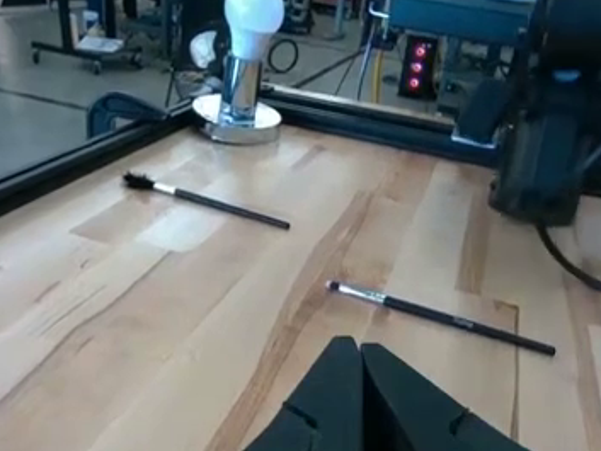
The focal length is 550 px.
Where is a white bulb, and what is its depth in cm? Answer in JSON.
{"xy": [254, 0], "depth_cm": 52.7}
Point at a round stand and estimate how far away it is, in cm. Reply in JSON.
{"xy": [263, 133], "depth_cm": 58.0}
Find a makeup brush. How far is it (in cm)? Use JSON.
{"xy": [137, 181], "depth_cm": 45.6}
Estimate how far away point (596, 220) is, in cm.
50.9
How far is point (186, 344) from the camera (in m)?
0.296
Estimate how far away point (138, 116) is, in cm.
55.2
